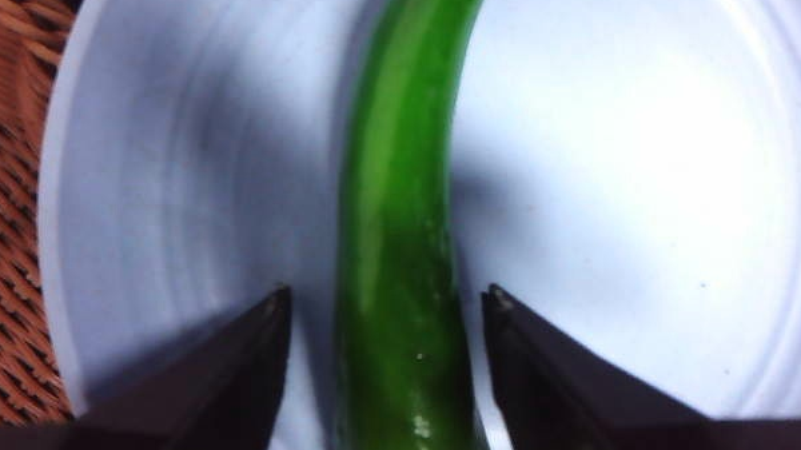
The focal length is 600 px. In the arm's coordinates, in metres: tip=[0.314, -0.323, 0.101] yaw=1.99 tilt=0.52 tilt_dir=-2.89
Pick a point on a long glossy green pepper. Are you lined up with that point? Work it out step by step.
Long glossy green pepper: at (413, 446)
Going straight down, the gripper lands at: (388, 306)
Gap right in the image: about 0.002 m
Gap up in the image: about -0.024 m
Image right, in the arm's axes = (cos(yaw), sin(yaw)) = (cos(1.99), sin(1.99)) = (-0.407, 0.913)
Image up, in the arm's axes = (-sin(yaw), cos(yaw)) = (-0.913, -0.407)
Move = gap right * image right + gap up * image up = 0.002 * (-0.407, 0.913) + (-0.024) * (-0.913, -0.407) = (0.021, 0.012) m
Target = tip + move = (0.314, -0.323) + (0.021, 0.012) = (0.335, -0.311) m
Length of the move = sqrt(0.021^2 + 0.012^2) = 0.024 m
Lined up (within 0.02 m)? 0.024 >= 0.02, so no
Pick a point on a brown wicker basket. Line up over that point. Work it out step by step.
Brown wicker basket: at (10, 23)
Going straight down, the gripper lands at: (388, 306)
Gap right in the image: about -0.095 m
Gap up in the image: about 0.071 m
Image right, in the arm's axes = (cos(yaw), sin(yaw)) = (cos(1.99), sin(1.99)) = (-0.407, 0.913)
Image up, in the arm's axes = (-sin(yaw), cos(yaw)) = (-0.913, -0.407)
Move = gap right * image right + gap up * image up = -0.095 * (-0.407, 0.913) + 0.071 * (-0.913, -0.407) = (-0.026, -0.116) m
Target = tip + move = (0.314, -0.323) + (-0.026, -0.116) = (0.288, -0.439) m
Length of the move = sqrt((-0.026)^2 + (-0.116)^2) = 0.119 m
Lined up before moving (within 0.02 m)? 0.119 >= 0.02, so no
